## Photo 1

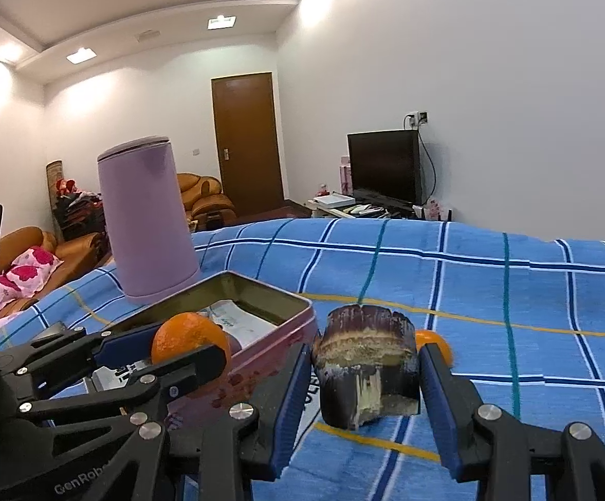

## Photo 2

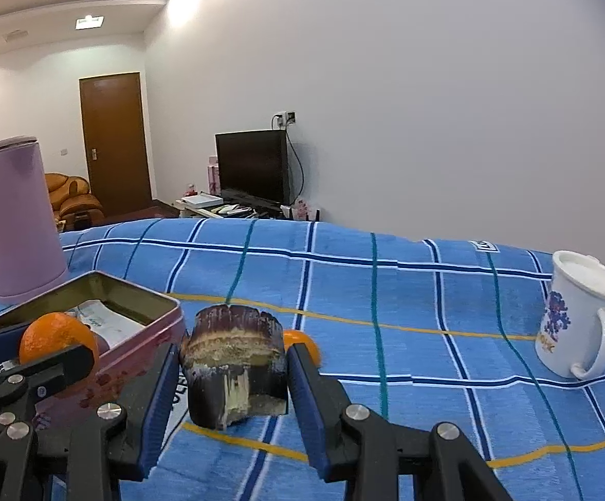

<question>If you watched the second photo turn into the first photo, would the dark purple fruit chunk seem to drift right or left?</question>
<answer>right</answer>
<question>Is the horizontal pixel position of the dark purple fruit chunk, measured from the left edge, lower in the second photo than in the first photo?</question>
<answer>yes</answer>
